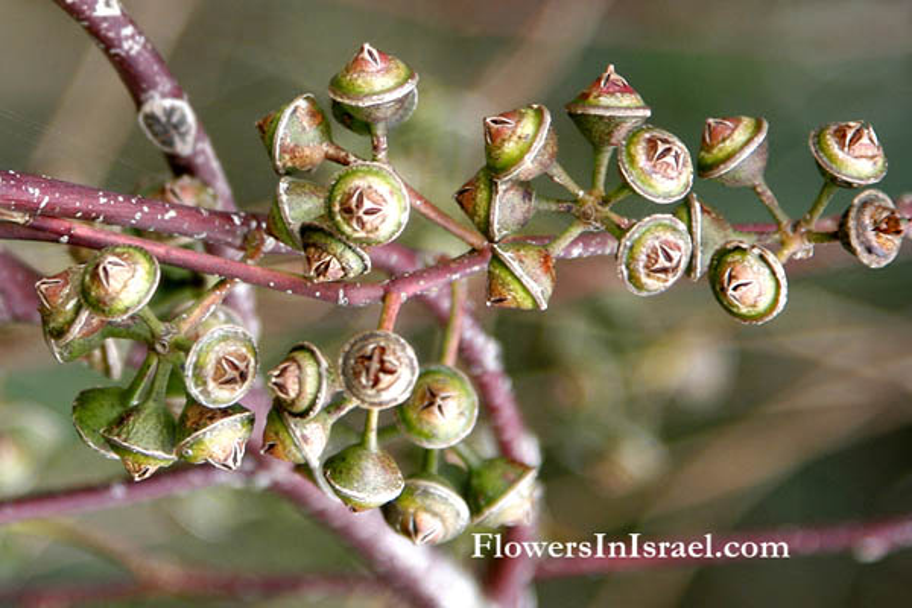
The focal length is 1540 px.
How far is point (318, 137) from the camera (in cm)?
12.5
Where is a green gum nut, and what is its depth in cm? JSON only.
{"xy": [373, 90], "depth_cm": 12.2}
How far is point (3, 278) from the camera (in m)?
0.143
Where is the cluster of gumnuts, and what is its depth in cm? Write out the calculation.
Pixel: (513, 281)
Opposite edges: (75, 403), (877, 148)
Size in the image = sqrt((877 - 75)^2 + (403 - 148)^2) = 842 px
Physical size ≈ 6.6 cm
Distance from the camera = focal length * physical size / size in the image = 1540 * 6.6 / 842 = 12.1 cm
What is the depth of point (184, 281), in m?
0.145
